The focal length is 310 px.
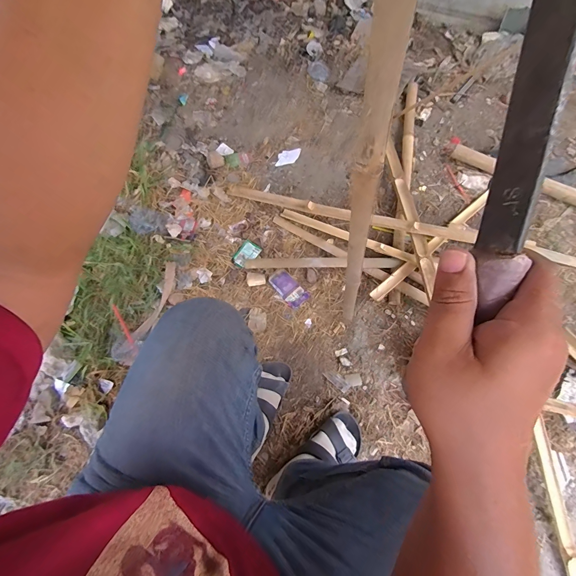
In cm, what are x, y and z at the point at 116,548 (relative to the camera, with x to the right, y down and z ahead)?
(-13.1, 19.9, 23.5)

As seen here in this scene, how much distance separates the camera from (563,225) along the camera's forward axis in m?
0.959

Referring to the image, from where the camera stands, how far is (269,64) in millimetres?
1312

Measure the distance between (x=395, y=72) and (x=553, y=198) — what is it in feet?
3.597

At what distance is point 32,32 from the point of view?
0.417 feet

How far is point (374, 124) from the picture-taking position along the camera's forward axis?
0.277 metres

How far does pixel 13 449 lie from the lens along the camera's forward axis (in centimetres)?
72.6

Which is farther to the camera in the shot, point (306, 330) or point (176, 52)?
point (176, 52)

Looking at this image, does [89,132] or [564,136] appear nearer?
[89,132]

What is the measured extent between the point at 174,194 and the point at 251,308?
0.482m

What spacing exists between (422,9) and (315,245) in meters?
1.413

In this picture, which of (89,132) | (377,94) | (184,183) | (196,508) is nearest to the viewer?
(89,132)

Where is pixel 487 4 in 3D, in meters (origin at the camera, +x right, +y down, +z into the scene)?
(0.903, -1.281, 1.388)

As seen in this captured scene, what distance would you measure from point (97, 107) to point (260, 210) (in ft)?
2.938

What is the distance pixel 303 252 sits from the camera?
0.996 meters

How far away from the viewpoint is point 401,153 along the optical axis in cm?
109.3

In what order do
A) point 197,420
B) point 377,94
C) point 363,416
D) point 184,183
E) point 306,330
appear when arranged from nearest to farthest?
point 377,94 < point 197,420 < point 363,416 < point 306,330 < point 184,183

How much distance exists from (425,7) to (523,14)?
421 millimetres

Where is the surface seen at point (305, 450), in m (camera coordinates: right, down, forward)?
(0.041, 0.374, 0.706)

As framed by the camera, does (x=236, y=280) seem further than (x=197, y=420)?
Yes

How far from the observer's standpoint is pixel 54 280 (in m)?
0.190

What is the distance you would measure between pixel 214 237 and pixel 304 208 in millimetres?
305

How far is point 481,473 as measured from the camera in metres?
0.160
